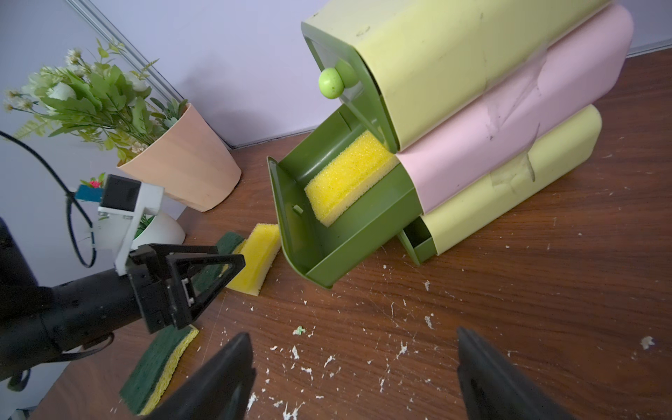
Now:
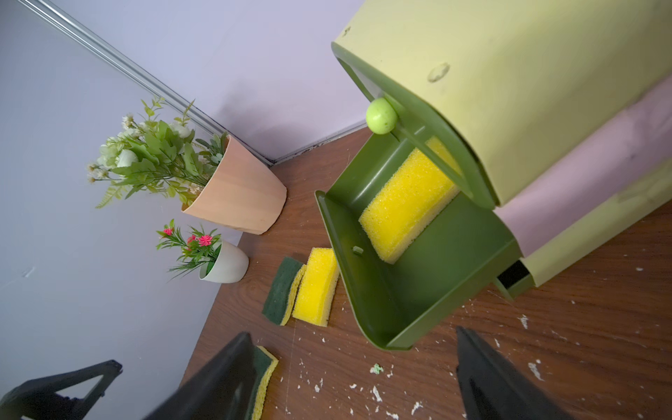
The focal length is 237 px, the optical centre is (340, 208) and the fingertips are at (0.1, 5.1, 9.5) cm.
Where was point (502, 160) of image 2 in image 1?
[397, 95]
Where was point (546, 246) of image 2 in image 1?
[442, 210]
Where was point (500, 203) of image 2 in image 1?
[400, 145]
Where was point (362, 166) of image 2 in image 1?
[315, 145]
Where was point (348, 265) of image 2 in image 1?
[287, 223]
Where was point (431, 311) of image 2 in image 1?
[346, 243]
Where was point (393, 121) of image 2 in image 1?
[339, 87]
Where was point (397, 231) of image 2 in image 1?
[334, 196]
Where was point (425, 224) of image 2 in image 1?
[359, 194]
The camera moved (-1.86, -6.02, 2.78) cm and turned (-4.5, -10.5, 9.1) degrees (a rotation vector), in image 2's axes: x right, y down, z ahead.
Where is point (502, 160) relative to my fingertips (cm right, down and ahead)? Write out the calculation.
Match in image 1: (397, 95)
Lens distortion: small, but non-square pixels can throw off triangulation
Estimated depth ≈ 9.6 cm
Right of the camera = (x - centre x) × depth / focal length = (502 - 340) × 9.6 / 237 = 6.6 cm
Down from the camera = (y - centre y) × depth / focal length = (160 - 208) × 9.6 / 237 = -1.9 cm
From the fingertips = (right, down, depth) - fingertips = (6.6, -1.9, 9.6) - (0.1, 5.1, 9.5) = (6.5, -7.0, 0.1) cm
If I closed now, would that point be between the fingertips? no
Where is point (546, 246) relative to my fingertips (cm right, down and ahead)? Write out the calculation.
Match in image 1: (442, 210)
Lens distortion: small
Without the rotation = (442, 210) rotated by (4.5, 10.5, -9.1) degrees = (496, 169)
Parallax in y = 169 - 246 = -77 px
Pixels from centre = 169 - 208 = -39 px
Depth = (focal length × move down - pixels from centre × move ahead) / parallax = (237 × (-6.02) - (-39) × 2.78) / (-77) = (-1426.74 - (-108.42)) / (-77) = -1318.32 / (-77) = 17.1 cm
Right of the camera = (x - centre x) × depth / focal length = (546 - 340) × 17.1 / 237 = 14.9 cm
Down from the camera = (y - centre y) × depth / focal length = (246 - 208) × 17.1 / 237 = 2.7 cm
From the fingertips = (right, down, depth) - fingertips = (14.9, 2.7, 17.1) - (0.1, 5.1, 9.5) = (14.8, -2.4, 7.6) cm
If I closed now, would that point be between the fingertips? no
